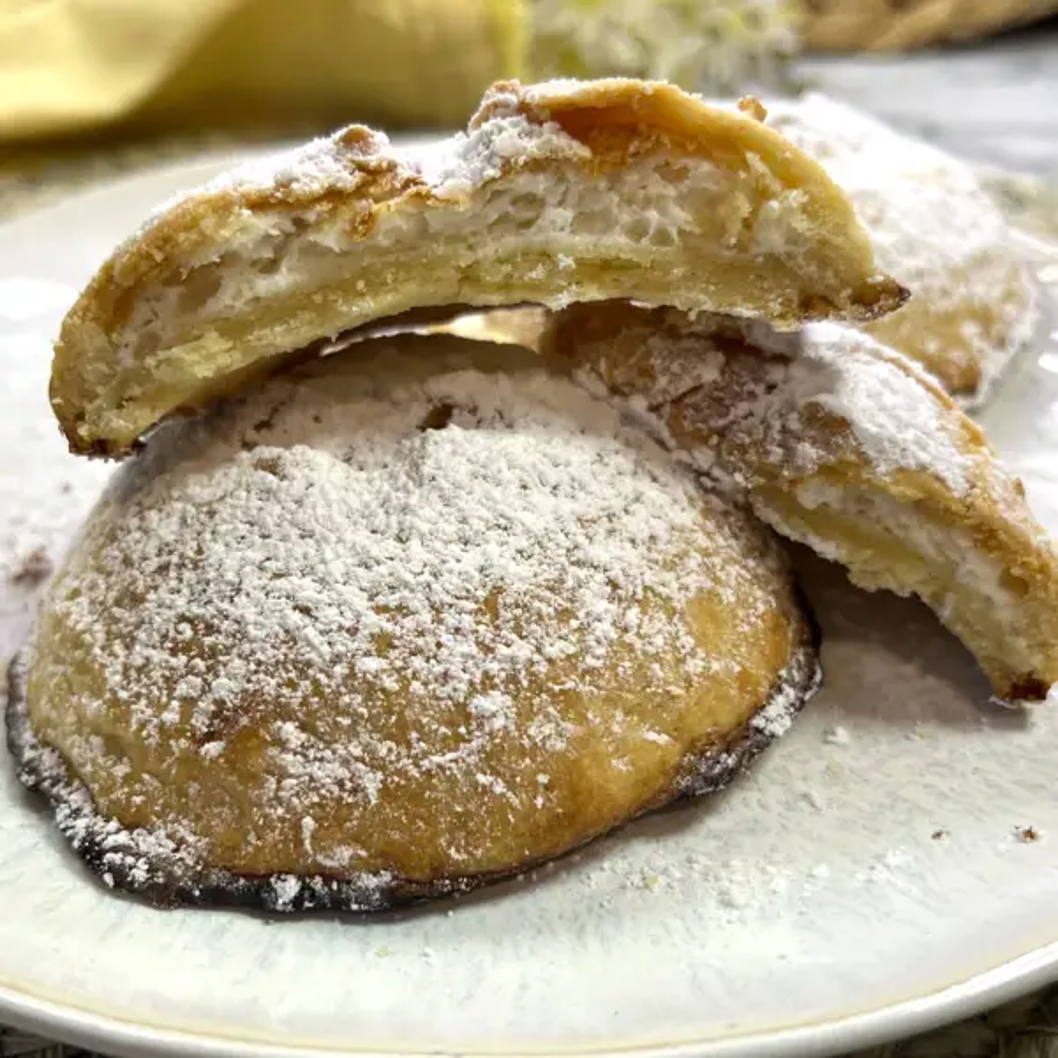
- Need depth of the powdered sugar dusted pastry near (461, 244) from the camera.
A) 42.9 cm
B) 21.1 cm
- B) 21.1 cm
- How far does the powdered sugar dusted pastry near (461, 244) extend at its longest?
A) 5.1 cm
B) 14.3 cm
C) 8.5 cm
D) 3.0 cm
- C) 8.5 cm
